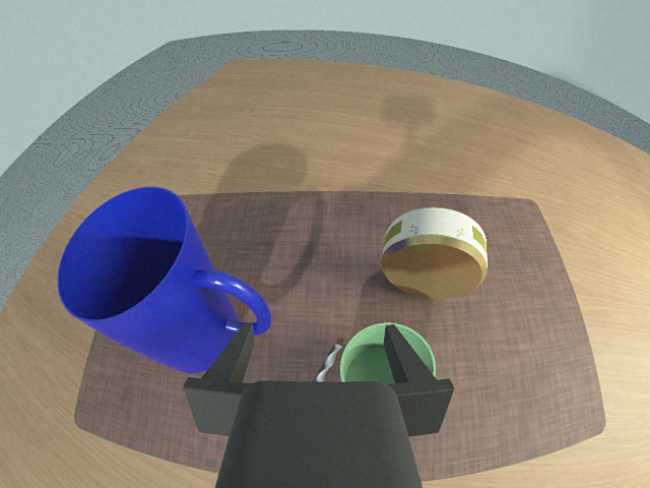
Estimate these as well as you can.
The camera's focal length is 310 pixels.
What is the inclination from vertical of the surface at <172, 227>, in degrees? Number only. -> 3
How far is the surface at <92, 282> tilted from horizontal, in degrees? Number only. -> 87
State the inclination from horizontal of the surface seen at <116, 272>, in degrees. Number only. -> 87
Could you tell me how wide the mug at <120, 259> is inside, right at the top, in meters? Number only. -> 0.09
